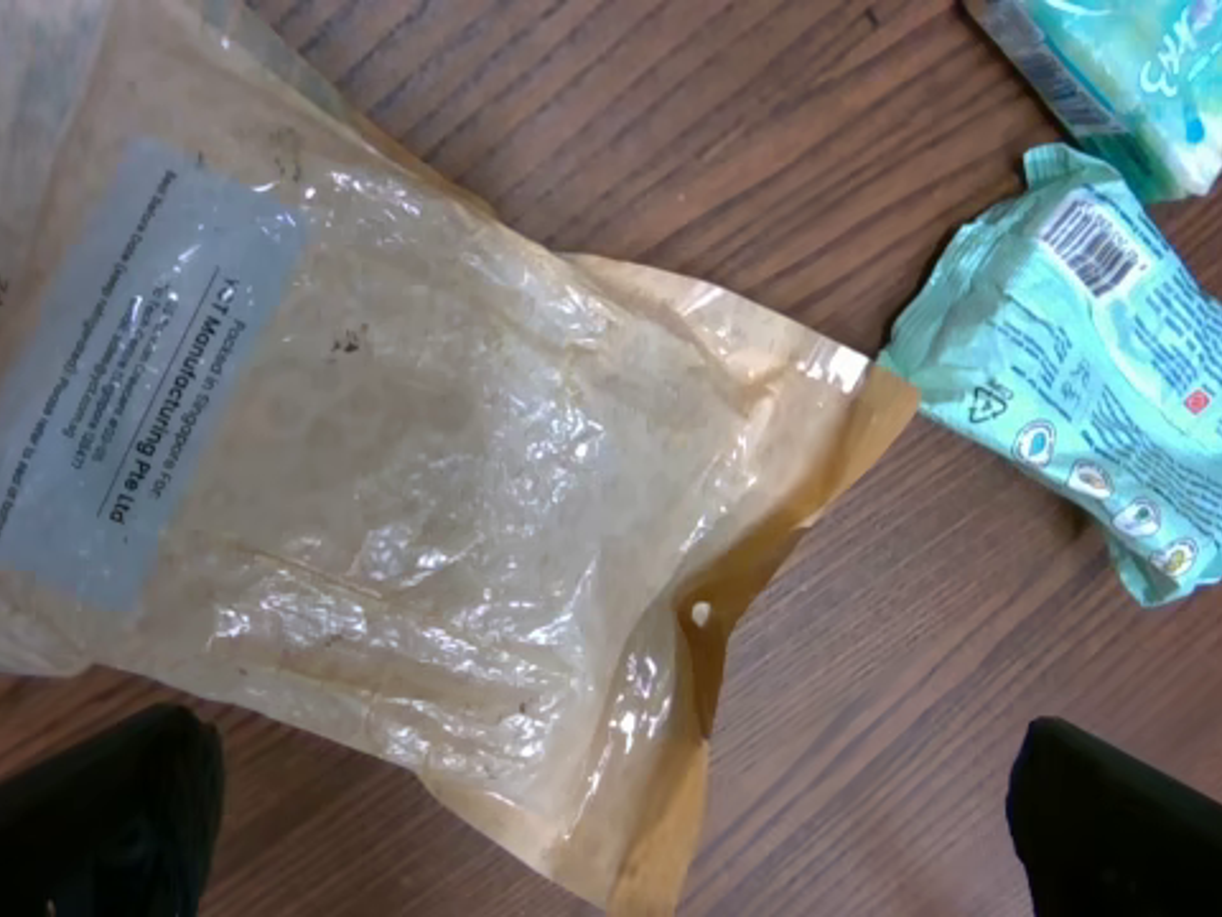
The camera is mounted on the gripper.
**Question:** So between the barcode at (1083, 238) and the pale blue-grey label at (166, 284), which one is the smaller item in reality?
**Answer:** the barcode

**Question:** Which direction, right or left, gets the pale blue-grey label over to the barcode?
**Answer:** right

